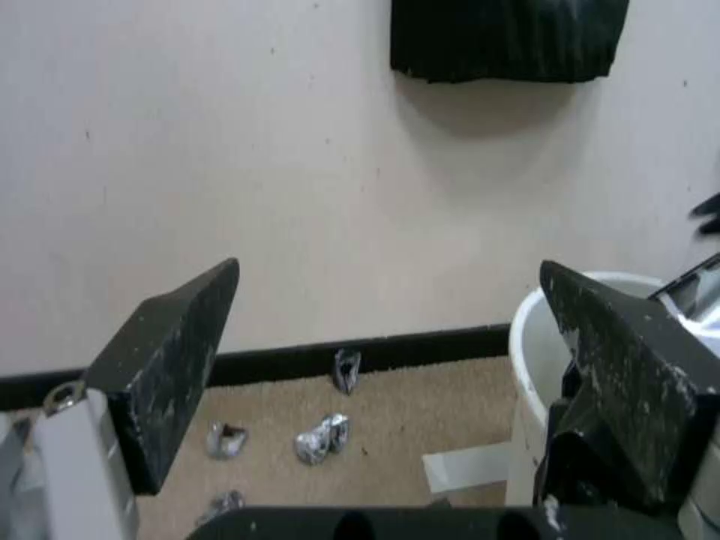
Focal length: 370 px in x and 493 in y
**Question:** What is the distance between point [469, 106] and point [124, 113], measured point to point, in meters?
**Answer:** 0.494 metres

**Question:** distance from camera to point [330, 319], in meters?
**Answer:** 0.662 metres

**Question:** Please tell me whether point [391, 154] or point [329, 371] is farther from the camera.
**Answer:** point [329, 371]

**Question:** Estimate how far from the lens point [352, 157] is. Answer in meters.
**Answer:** 0.558 metres

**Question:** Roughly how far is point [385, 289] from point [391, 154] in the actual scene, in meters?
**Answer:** 0.181 metres

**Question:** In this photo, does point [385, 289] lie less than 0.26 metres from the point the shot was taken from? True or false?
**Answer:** false

